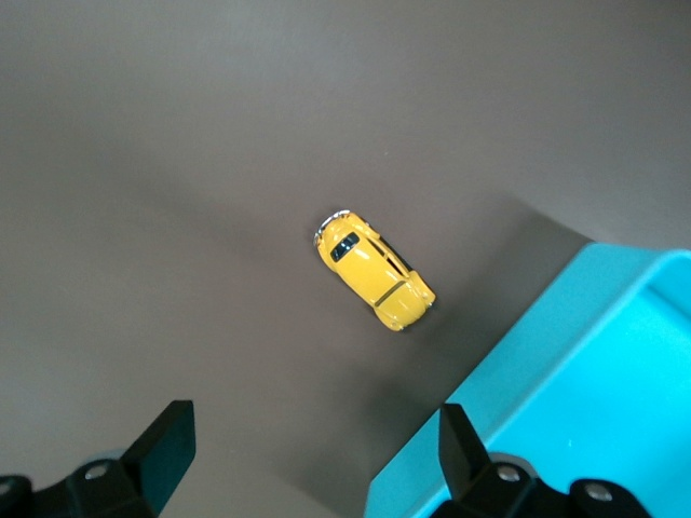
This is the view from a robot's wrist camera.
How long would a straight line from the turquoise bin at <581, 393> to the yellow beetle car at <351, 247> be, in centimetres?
23.5

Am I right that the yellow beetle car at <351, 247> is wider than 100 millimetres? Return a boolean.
False

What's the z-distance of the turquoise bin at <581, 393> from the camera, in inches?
13.9

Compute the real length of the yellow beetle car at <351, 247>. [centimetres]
10.6

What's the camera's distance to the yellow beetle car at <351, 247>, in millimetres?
317

